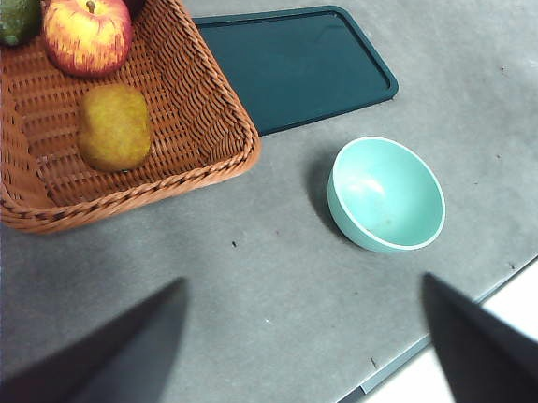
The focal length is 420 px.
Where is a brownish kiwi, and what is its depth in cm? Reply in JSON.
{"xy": [114, 128], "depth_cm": 32.2}
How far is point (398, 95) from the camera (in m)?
0.560
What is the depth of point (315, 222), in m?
0.418
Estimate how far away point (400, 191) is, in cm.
44.8
